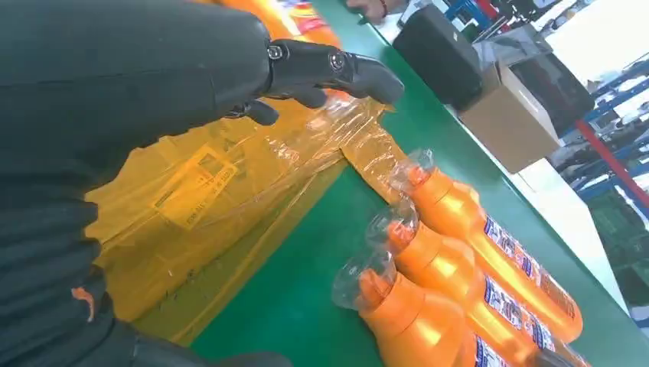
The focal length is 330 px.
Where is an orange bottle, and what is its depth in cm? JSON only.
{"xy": [433, 256], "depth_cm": 30.4}
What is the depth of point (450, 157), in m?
0.604
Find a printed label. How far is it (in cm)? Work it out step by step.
Location: (499, 300)
Opposite edges: (485, 287), (522, 321)
Span in the image = sqrt((522 - 485)^2 + (321 - 287)^2) = 50 px
Real span: about 5.0 cm
Distance from the camera = focal length * real span / span in the image = 330 * 5.0 / 50 = 33.0 cm
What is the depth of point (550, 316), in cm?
37.1
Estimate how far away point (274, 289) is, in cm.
25.1
